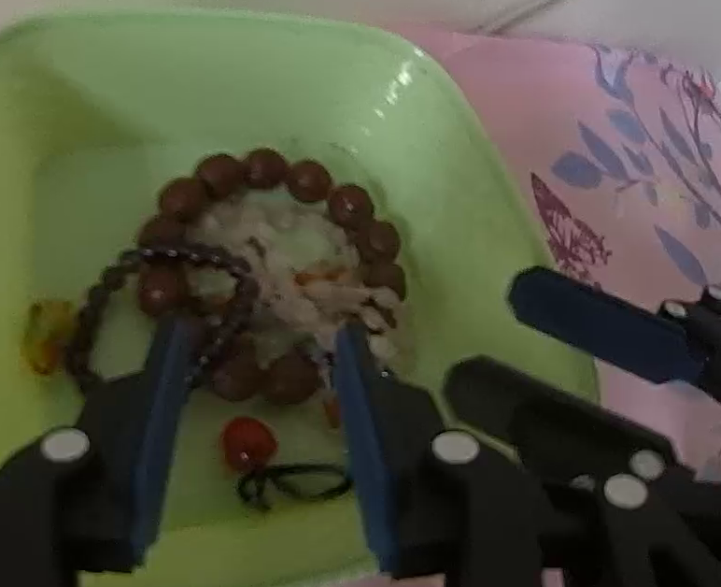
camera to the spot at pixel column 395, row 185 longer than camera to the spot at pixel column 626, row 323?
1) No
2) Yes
2
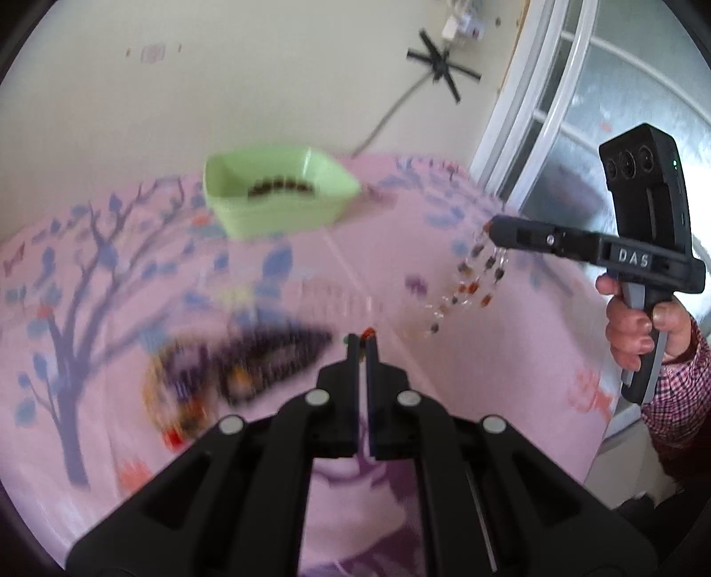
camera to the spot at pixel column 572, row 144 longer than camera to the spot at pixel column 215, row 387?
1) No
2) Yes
2
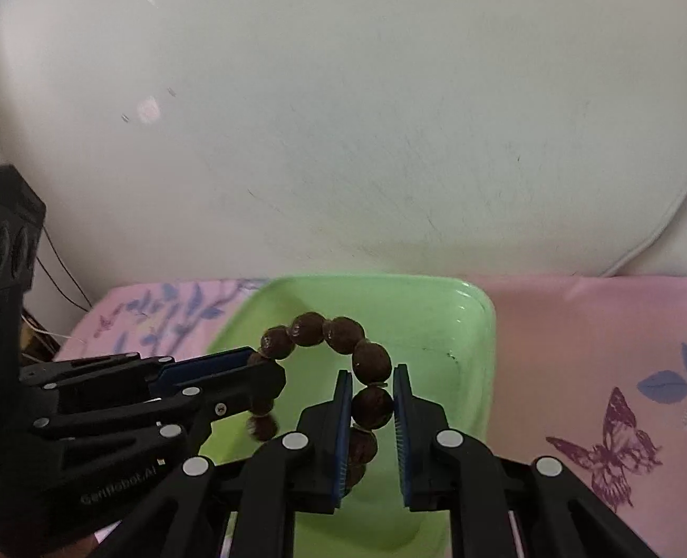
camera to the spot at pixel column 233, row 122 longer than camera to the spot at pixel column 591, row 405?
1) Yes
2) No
1
